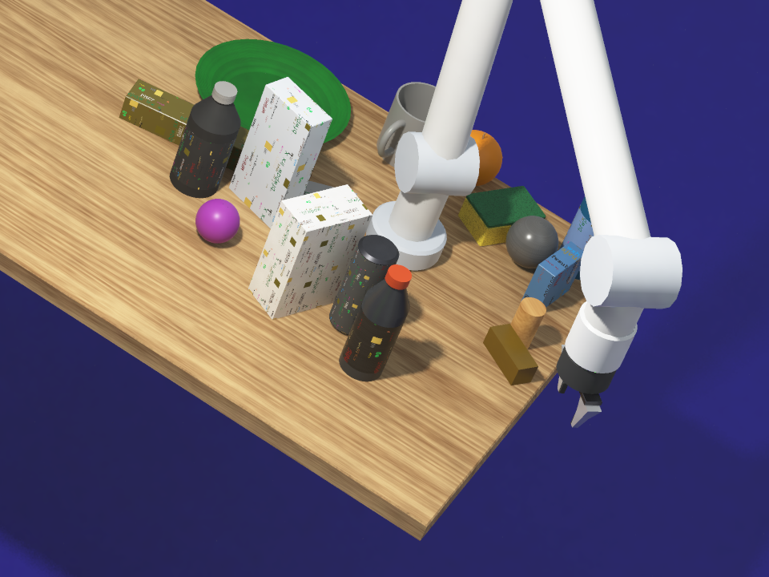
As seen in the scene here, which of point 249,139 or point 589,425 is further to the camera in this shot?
point 589,425

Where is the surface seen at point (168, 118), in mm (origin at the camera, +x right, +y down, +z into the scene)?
(-283, -223, 3461)

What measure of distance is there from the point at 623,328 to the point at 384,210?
636mm

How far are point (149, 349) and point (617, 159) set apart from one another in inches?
25.48

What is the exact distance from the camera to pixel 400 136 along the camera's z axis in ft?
11.674

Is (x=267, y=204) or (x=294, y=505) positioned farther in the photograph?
(x=294, y=505)

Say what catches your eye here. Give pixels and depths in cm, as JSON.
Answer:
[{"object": "sponge", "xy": [497, 213], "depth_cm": 352.0}, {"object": "bottle", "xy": [376, 326], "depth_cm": 320.5}]

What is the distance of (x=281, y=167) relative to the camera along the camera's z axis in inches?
132.48

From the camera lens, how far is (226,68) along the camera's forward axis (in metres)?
3.616

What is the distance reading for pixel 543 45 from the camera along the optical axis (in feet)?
17.205

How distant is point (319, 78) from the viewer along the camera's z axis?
3653 mm

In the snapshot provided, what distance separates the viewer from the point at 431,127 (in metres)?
3.334

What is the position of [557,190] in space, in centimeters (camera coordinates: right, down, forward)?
(32.2, -18.3, 492.2)

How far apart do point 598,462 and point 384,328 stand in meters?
1.294

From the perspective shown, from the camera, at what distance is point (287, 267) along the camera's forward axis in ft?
10.645

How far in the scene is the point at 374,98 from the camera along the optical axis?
4.953 m

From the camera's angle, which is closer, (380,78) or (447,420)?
(447,420)

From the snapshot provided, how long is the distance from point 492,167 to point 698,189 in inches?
61.20
